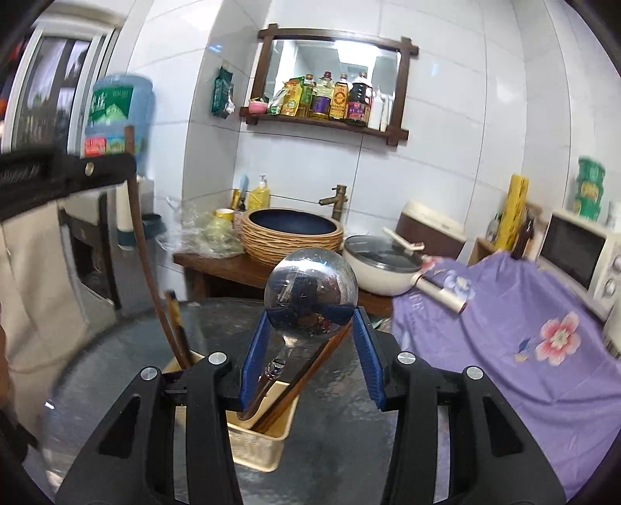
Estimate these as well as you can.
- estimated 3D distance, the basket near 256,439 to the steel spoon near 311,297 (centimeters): 17
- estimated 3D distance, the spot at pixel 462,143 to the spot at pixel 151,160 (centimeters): 136
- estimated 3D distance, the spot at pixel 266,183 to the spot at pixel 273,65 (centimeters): 62
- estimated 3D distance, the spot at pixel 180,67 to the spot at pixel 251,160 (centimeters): 59
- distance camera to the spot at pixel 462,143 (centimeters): 89
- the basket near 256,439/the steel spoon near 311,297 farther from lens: basket
